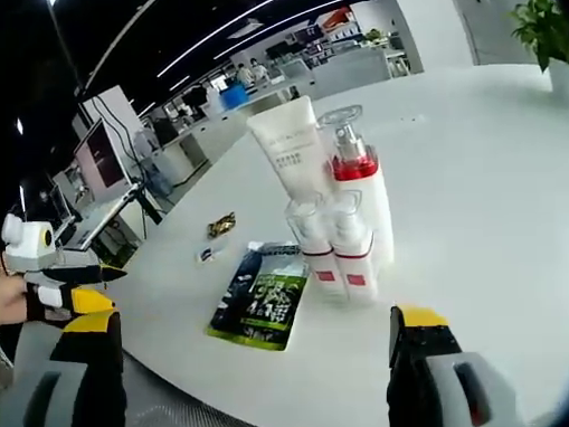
Looking from the camera, how much further away is pixel <240, 100> than the white tube at <290, 150>, in centimeters? Answer in JSON. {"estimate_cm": 238.0}
Need depth of the white-and-red skincare bottles at <345, 226> from the camera. (in centimeters) Answer in JSON. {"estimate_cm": 15.6}
Can you tell me whether the flat green-and-black sachet at <262, 299> or pixel <406, 187> is closer to the camera? Answer in JSON. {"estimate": "flat green-and-black sachet at <262, 299>"}
What's the camera's distance to pixel <183, 364>, in centimeters? Answer in JSON. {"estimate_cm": 22.1}
What's the depth to pixel <373, 31>, in centimeters? Answer in JSON. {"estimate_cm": 340.7}
